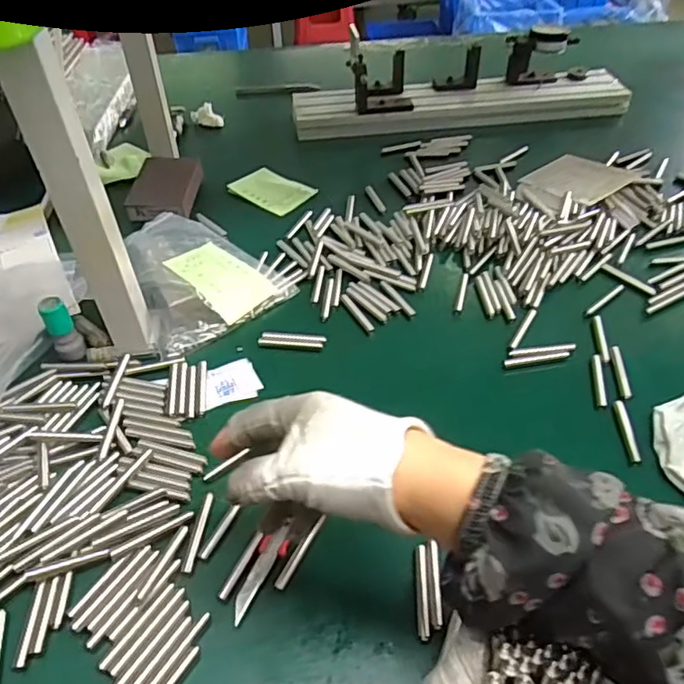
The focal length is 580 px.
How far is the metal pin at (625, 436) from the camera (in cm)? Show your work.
Endpoints: (617, 400), (637, 464)
Physical size: about 5.2 cm
Size in the image = sqrt((637 - 617)^2 + (464 - 400)^2) = 67 px
Depth = focal length * physical size / size in the image = 580 * 5.2 / 67 = 45.0 cm
